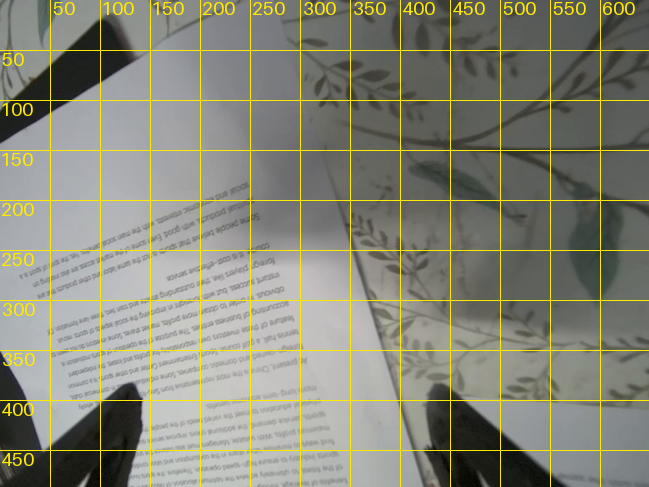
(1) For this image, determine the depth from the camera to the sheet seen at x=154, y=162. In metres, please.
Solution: ~0.123 metres
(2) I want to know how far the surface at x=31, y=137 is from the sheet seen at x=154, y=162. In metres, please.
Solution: ~0.070 metres
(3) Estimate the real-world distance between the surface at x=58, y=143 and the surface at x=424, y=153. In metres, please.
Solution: ~0.168 metres
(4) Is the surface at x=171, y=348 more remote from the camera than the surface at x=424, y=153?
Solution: yes
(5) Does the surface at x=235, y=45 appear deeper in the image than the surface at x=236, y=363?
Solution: no
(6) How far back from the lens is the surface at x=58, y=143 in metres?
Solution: ~0.126 metres
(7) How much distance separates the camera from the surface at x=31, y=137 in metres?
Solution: ~0.127 metres
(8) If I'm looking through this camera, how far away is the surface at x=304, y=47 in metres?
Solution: ~0.110 metres
